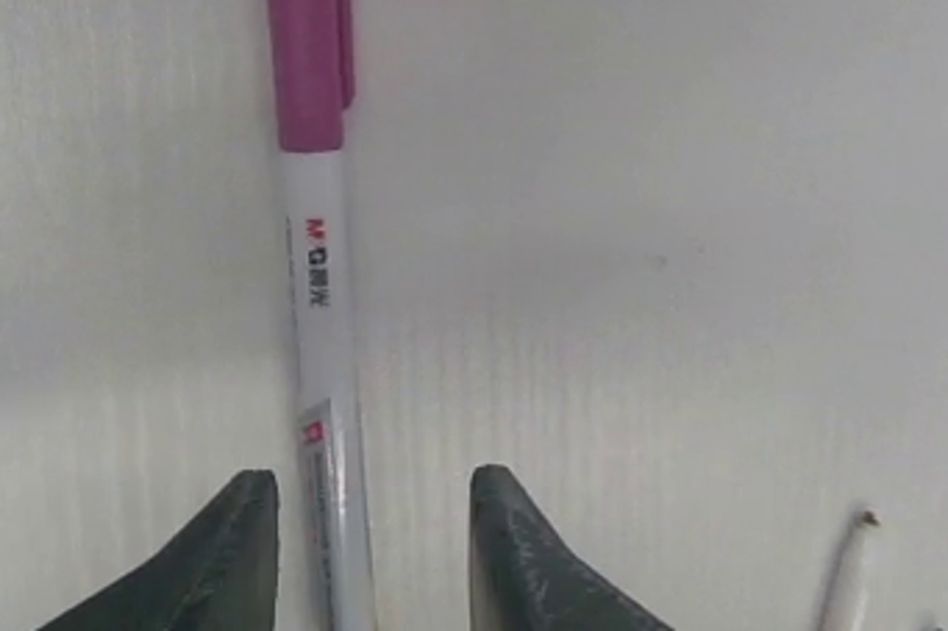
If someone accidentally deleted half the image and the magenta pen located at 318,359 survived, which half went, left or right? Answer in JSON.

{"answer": "right"}

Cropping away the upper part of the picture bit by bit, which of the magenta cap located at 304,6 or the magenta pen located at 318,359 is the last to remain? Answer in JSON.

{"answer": "the magenta pen"}

